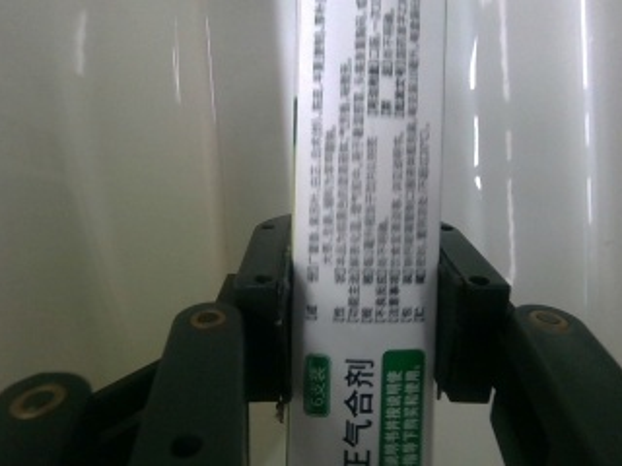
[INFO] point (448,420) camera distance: 18.3 centimetres.
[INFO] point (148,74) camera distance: 17.8 centimetres.
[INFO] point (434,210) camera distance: 8.5 centimetres.
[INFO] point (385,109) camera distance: 8.4 centimetres.
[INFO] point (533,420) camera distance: 6.2 centimetres.
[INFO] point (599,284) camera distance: 17.5 centimetres.
